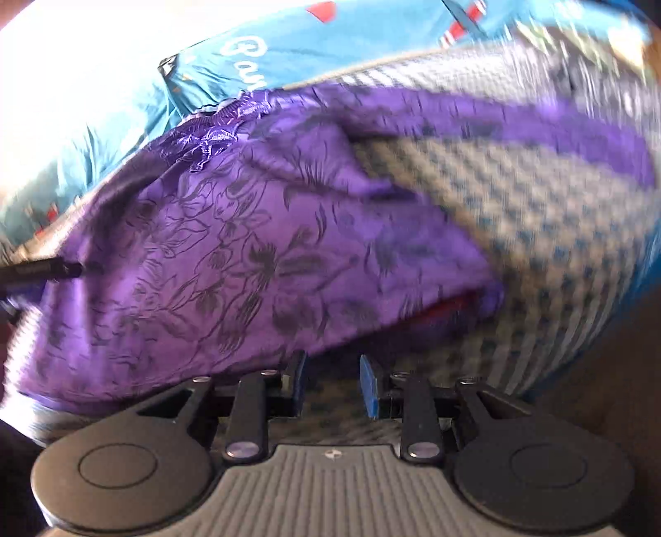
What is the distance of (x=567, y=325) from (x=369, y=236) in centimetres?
16.5

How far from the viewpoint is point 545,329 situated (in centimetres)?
18.2

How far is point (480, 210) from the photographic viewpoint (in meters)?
0.182

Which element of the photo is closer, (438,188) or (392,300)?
(392,300)

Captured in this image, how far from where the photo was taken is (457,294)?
0.158 meters

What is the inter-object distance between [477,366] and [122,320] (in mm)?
300

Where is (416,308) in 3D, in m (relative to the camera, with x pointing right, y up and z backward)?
(0.044, -0.011, -0.159)

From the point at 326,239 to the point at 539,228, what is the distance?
0.142m

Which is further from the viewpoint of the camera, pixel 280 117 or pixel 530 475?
pixel 280 117

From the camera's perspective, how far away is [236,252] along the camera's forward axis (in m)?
0.227

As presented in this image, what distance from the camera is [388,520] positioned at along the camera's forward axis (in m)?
0.039

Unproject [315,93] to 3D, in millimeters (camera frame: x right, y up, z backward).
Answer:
(-21, 244, -333)

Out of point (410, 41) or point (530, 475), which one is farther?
point (410, 41)

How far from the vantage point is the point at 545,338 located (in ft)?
0.617

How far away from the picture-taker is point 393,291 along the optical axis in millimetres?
167

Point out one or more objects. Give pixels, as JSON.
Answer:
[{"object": "thin black rod", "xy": [41, 271]}]

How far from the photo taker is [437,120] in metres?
0.252

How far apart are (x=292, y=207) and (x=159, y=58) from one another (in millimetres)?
621
